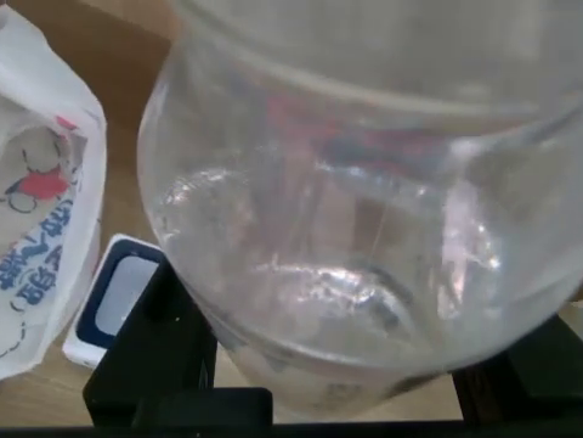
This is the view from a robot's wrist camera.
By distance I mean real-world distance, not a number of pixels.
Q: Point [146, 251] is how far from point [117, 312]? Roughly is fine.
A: ~56 mm
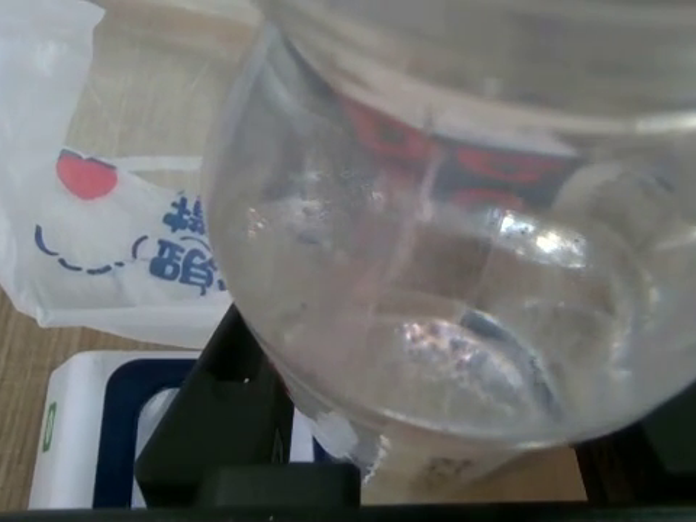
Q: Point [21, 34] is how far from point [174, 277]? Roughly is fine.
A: ~121 mm
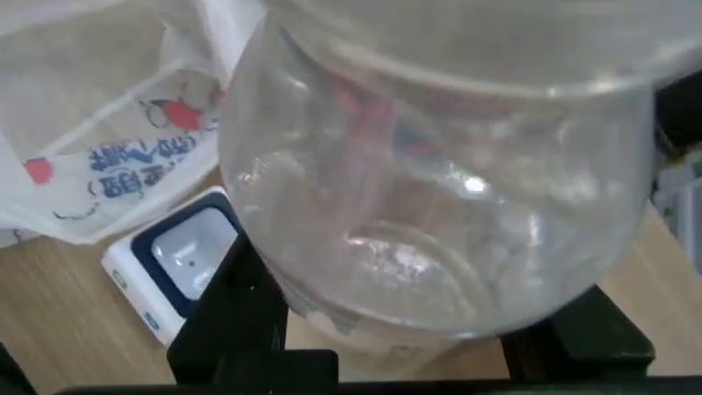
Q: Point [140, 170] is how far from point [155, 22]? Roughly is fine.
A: ~194 mm
